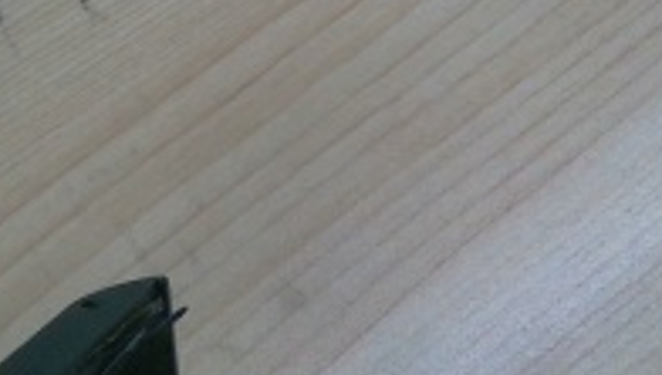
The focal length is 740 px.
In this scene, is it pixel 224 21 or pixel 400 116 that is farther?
pixel 224 21

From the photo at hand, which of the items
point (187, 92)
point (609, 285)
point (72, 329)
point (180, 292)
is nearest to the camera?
point (72, 329)

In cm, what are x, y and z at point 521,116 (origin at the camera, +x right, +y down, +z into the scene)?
(4.0, -1.5, 15.3)

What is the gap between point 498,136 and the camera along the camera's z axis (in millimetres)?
153

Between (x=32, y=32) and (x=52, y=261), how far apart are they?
0.07m

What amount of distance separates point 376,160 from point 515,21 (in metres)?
0.04

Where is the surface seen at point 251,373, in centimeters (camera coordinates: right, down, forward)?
(-1.5, 3.6, 14.2)

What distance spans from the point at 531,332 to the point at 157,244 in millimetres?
81

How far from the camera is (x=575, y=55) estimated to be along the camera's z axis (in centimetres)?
15.7

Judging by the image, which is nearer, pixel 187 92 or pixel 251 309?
pixel 251 309

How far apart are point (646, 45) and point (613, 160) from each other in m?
0.03

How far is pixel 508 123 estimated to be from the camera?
154 millimetres

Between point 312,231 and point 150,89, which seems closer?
point 312,231

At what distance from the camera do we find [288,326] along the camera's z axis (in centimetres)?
14.5

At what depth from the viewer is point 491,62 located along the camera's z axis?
161mm

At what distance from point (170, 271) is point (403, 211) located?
0.165 ft

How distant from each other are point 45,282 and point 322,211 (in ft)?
0.20

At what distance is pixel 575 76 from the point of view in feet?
0.51

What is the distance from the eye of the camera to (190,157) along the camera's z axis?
16.8 centimetres

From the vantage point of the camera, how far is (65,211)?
0.17 m

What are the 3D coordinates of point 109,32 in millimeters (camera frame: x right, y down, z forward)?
(-54, -37, 191)

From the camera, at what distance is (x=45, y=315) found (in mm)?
159

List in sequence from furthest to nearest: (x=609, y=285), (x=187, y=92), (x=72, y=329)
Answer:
(x=187, y=92) → (x=609, y=285) → (x=72, y=329)
